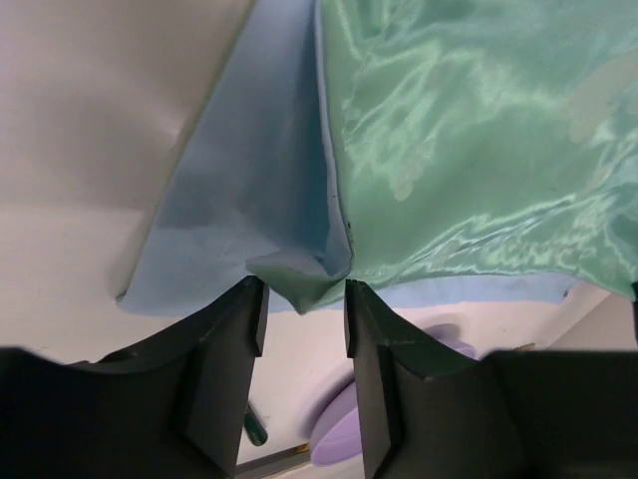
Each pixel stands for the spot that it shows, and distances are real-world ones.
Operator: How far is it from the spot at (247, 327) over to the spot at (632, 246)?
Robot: about 42 centimetres
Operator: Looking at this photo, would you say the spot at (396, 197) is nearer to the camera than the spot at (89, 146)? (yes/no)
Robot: no
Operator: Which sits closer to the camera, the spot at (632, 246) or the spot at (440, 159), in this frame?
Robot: the spot at (440, 159)
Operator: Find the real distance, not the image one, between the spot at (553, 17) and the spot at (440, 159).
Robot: about 7 centimetres
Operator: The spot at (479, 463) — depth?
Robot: about 4 centimetres
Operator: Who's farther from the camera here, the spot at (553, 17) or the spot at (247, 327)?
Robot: the spot at (553, 17)
